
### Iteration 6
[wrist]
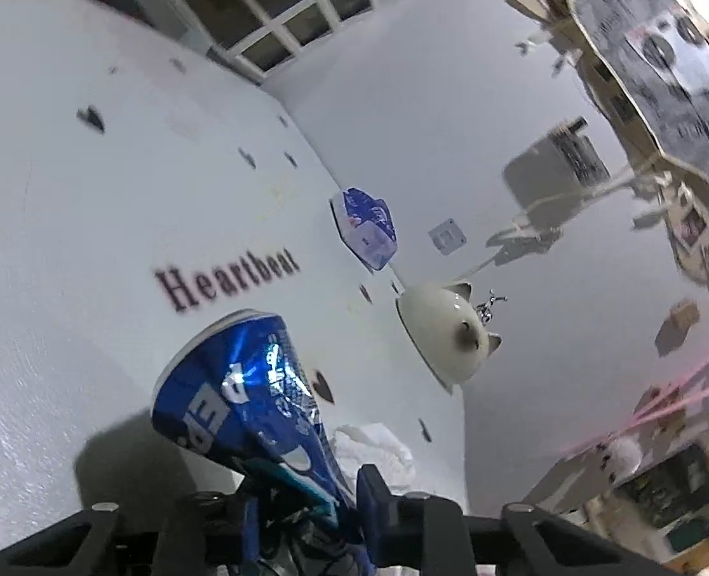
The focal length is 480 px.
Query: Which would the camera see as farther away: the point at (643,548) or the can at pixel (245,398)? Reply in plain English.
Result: The point at (643,548) lies farther out.
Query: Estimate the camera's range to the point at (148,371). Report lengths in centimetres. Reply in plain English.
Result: I'd say 19.3 centimetres.
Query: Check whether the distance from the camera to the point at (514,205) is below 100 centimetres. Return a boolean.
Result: True
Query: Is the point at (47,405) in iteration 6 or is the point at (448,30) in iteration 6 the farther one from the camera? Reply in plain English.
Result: It would be the point at (448,30) in iteration 6.
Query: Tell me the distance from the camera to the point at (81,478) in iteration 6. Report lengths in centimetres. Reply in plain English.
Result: Close to 13.0 centimetres.

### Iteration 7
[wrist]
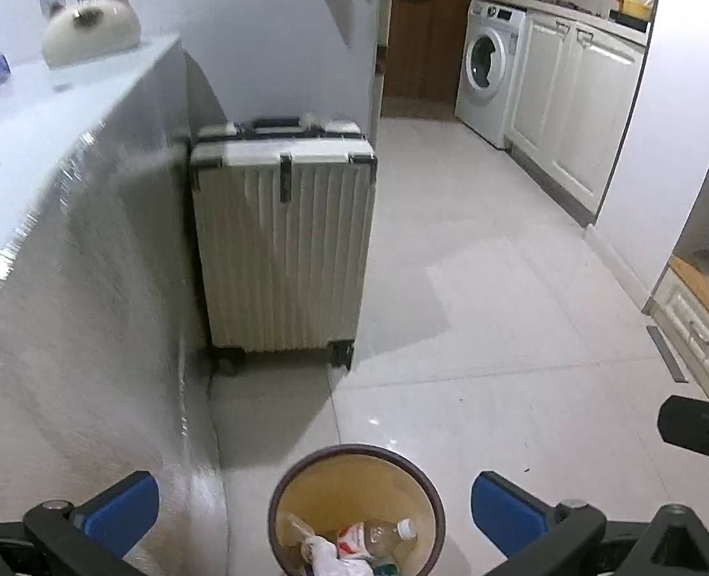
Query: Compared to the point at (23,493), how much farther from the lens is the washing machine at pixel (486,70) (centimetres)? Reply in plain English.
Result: It's 237.1 centimetres deeper.
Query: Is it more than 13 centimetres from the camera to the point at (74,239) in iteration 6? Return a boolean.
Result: True
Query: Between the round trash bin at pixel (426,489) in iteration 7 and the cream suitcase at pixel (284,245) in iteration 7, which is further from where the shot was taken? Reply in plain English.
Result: It would be the cream suitcase.
